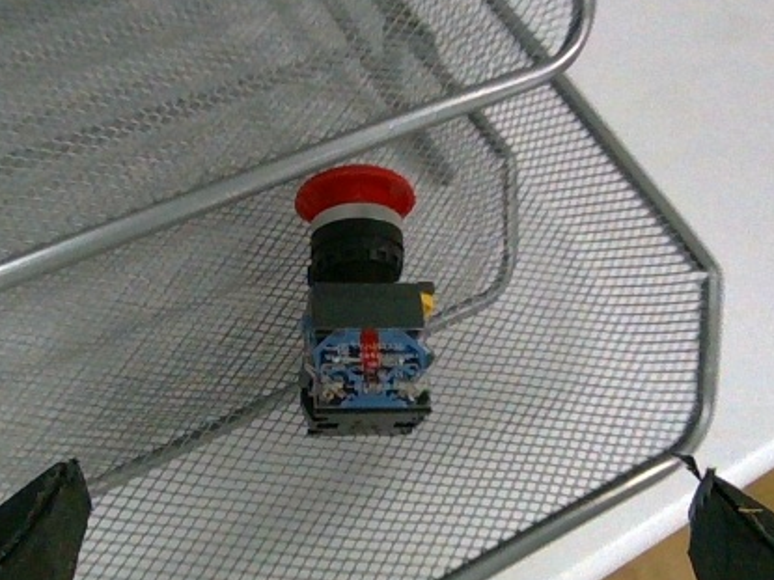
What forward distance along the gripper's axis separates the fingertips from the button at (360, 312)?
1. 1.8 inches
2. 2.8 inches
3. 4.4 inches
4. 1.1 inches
3

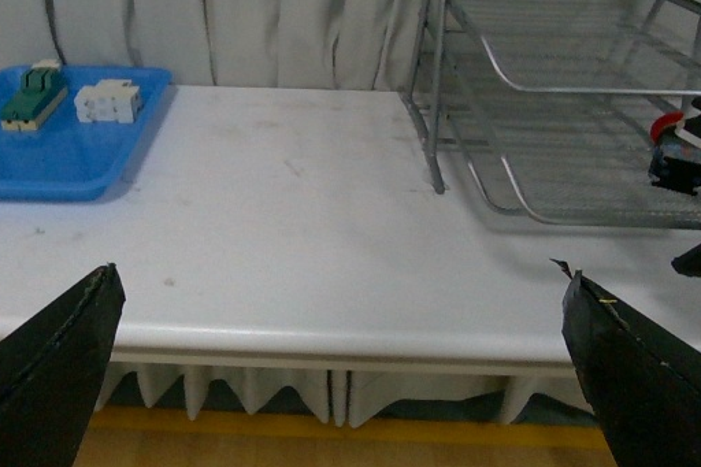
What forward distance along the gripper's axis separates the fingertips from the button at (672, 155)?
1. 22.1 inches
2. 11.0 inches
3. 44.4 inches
2

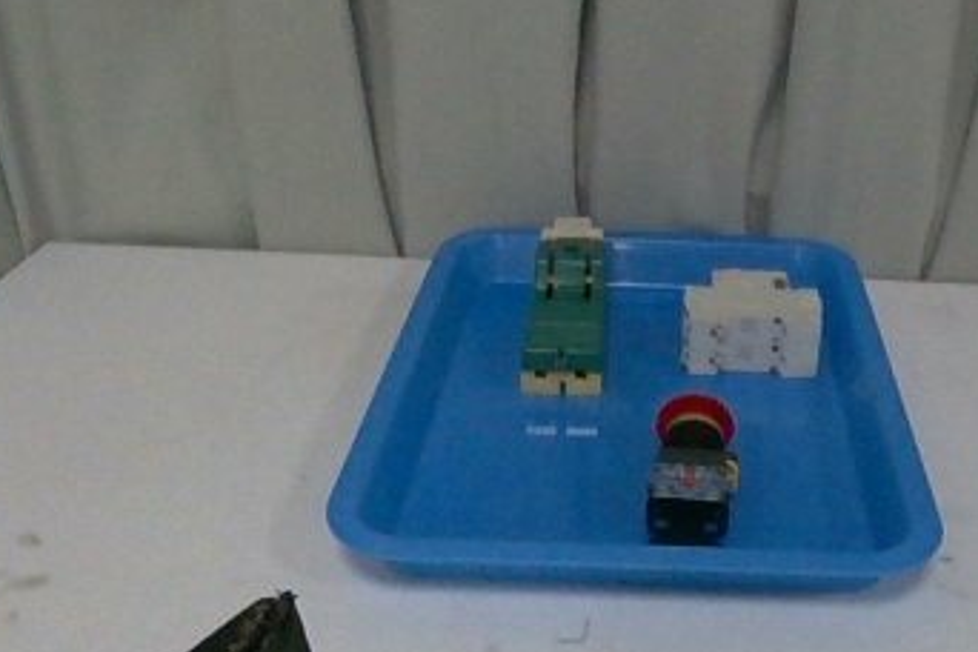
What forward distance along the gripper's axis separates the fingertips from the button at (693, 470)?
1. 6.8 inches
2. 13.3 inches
2

